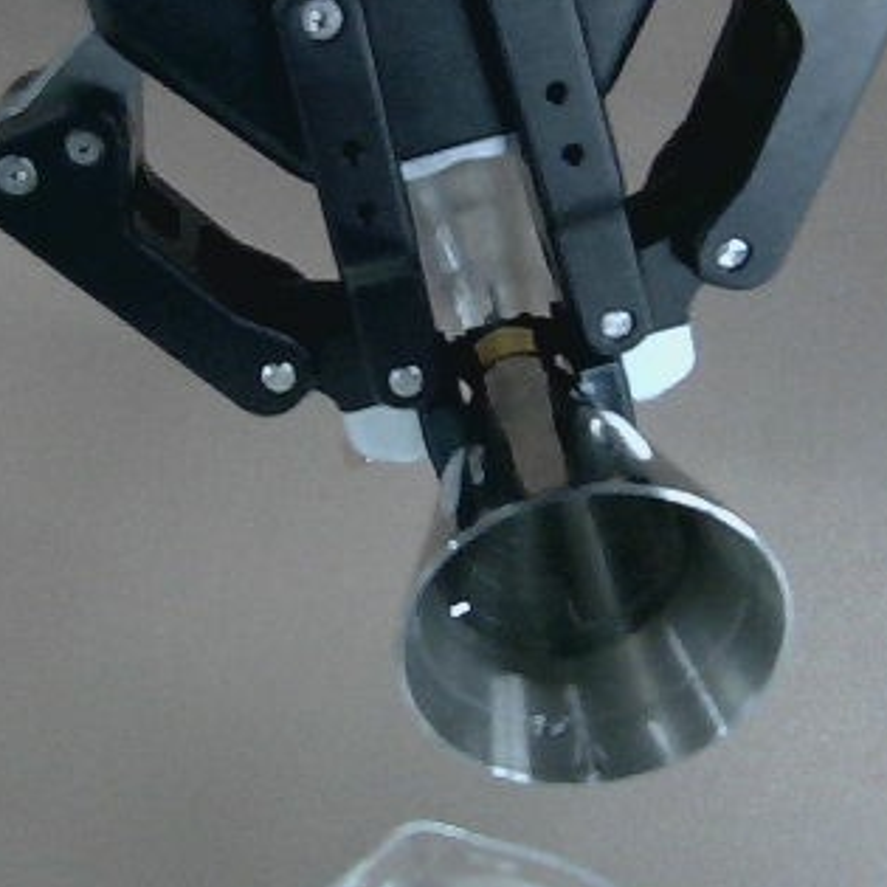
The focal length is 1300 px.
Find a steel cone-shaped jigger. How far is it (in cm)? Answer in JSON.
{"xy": [598, 626], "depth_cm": 17.1}
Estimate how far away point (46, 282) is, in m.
0.37
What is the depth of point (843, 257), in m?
0.38
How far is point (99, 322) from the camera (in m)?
0.37
